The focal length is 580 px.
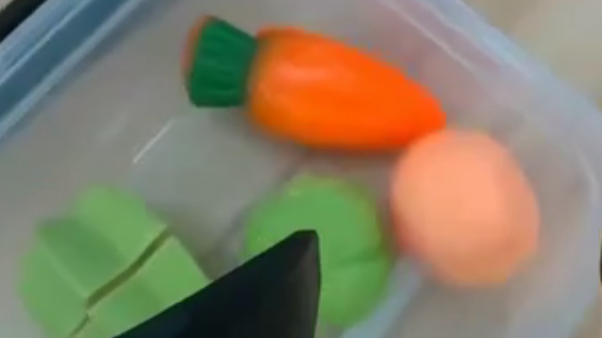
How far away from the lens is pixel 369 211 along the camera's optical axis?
0.612 ft

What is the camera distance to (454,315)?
0.212 meters

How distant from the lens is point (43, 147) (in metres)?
0.240

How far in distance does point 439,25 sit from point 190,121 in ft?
0.355

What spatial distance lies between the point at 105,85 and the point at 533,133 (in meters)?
0.172

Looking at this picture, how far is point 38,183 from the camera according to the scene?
0.238 meters

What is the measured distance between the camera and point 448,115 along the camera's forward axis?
224 mm

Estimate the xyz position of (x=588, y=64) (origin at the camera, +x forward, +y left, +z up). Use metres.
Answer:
(0.222, -0.120, 0.044)

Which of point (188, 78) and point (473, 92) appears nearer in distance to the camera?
point (188, 78)

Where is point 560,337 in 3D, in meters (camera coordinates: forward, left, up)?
(0.205, -0.098, -0.064)

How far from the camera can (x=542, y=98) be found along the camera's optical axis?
222 mm

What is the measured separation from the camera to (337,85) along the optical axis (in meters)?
0.189

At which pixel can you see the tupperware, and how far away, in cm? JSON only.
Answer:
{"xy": [578, 130], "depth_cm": 21.8}

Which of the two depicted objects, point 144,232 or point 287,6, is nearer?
point 144,232

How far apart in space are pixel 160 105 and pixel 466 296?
0.141 m

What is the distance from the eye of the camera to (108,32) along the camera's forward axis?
0.808 feet

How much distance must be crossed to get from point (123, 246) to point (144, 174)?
0.154 feet
